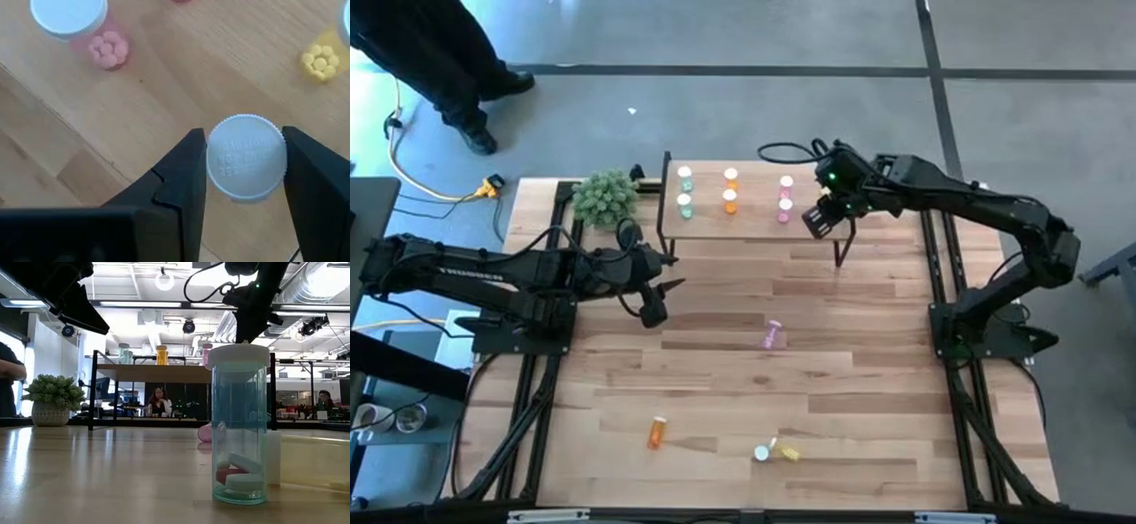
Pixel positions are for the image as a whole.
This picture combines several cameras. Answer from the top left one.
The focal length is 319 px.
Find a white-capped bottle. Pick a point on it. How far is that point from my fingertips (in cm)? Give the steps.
Where the fingertips would meet: at (246, 140), depth ≈ 10.9 cm
White-capped bottle: at (245, 158), depth ≈ 9.9 cm
Ahead = object depth - fingertip depth = 9.9 - 10.9 = -1.0 cm
Right of the fingertips ≈ -0.1 cm
Down from the fingertips ≈ 0.4 cm
Total distance = √(ahead² + right² + down²) = √((-1.0)² + (-0.1)² + 0.4²) = 1.1 cm
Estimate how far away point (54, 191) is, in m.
0.297
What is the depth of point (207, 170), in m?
0.098
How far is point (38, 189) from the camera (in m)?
0.296
